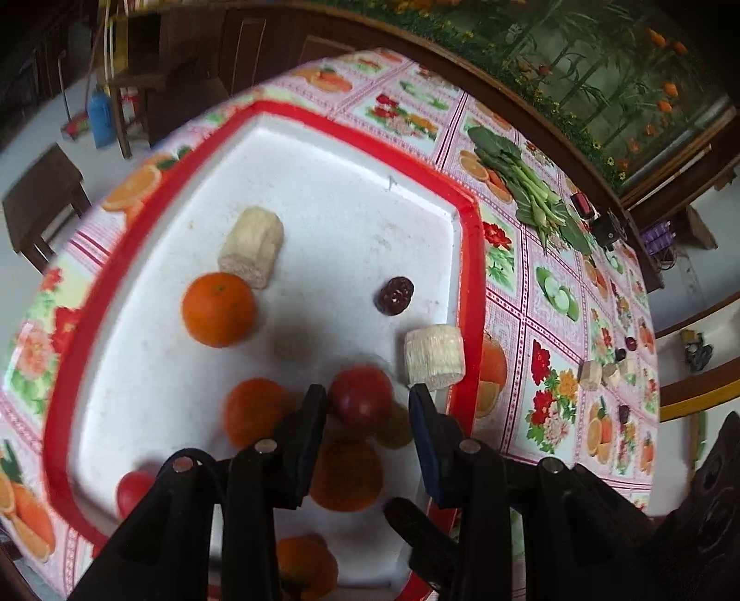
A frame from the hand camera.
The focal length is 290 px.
What's the distance from my viewpoint to the point at column 427, row 377?
[A] 5.4 in
[B] 11.6 in
[C] 24.7 in

A

What depth would a depth sensor at the camera report for the point at column 414, row 490?
[A] 3.1 in
[B] 5.5 in

B

From the camera's point of view, which is nearer: the red round fruit seen at column 361, row 389 or the dark red date seen at column 394, row 296?
[A] the red round fruit
[B] the dark red date

A

the depth at the point at column 189, row 231?
[A] 5.5 in
[B] 10.3 in
[C] 19.4 in
[D] 36.5 in

A

whats closer to the camera the point at column 331, row 138 or the point at column 492, row 131
[A] the point at column 492, row 131
[B] the point at column 331, row 138

B

